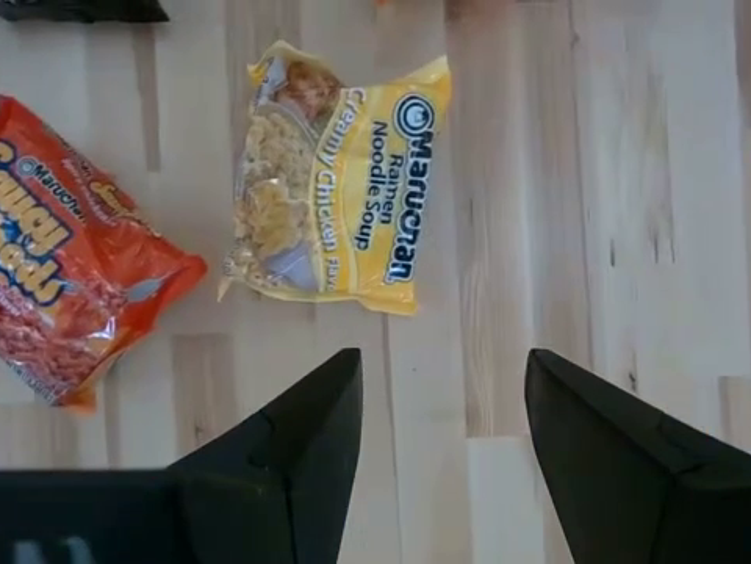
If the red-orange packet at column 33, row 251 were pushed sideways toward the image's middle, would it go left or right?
right
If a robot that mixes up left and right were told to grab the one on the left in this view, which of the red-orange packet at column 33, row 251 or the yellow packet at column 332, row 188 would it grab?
the yellow packet
